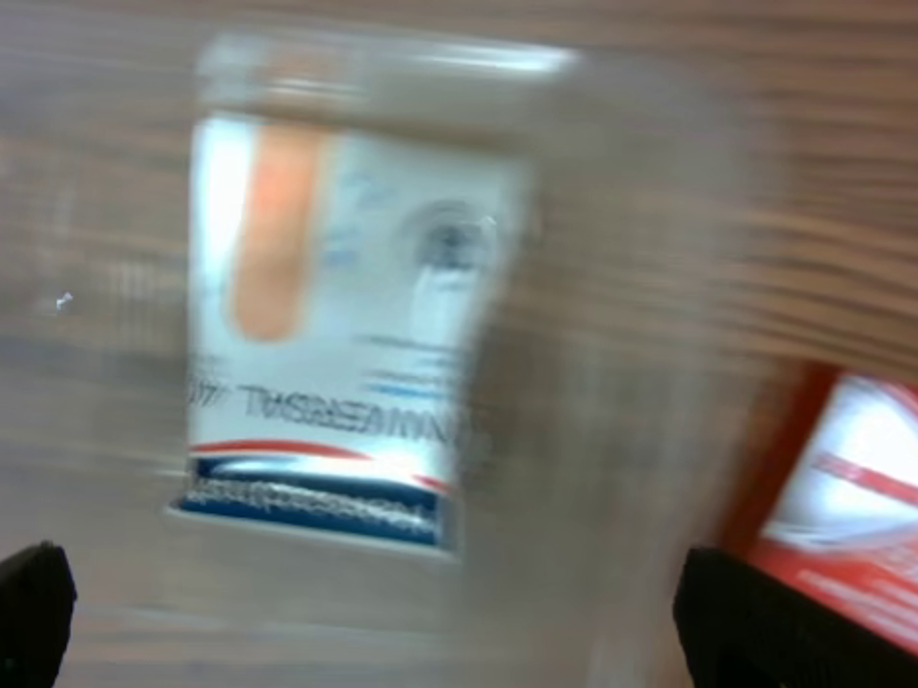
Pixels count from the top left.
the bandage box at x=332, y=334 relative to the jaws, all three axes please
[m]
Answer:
left: 0.009, up: 0.007, forward: 0.078
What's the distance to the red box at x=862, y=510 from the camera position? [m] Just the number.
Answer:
0.180
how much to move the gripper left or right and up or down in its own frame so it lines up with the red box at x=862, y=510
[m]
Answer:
right: 0.142, down: 0.045
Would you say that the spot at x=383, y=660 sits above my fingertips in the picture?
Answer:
no
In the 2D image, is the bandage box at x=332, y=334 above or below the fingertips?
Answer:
above
